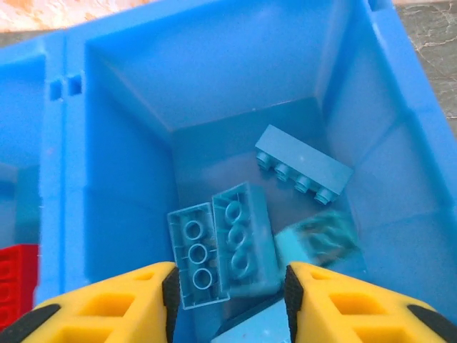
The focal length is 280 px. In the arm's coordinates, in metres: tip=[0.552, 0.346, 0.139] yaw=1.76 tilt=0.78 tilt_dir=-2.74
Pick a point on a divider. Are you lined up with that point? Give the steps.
Divider: at (61, 143)
Spot straight below the gripper: (258, 267)
Gap right in the image ≈ -0.078 m
Gap up in the image ≈ 0.055 m
Image right, in the arm's axes = (cos(yaw), sin(yaw)) = (cos(1.76), sin(1.76)) = (-0.188, 0.982)
Image up, in the arm's axes = (-sin(yaw), cos(yaw)) = (-0.982, -0.188)
Move = gap right × image right + gap up × image up = -0.078 × (-0.188, 0.982) + 0.055 × (-0.982, -0.188) = (-0.039, -0.087) m
Goal = tip + move = (0.552, 0.346) + (-0.039, -0.087) = (0.513, 0.259) m
Distance to move = √((-0.039)² + (-0.087)²) = 0.095 m
Lined up (within 0.02 m)? 0.095 ≥ 0.02, so no
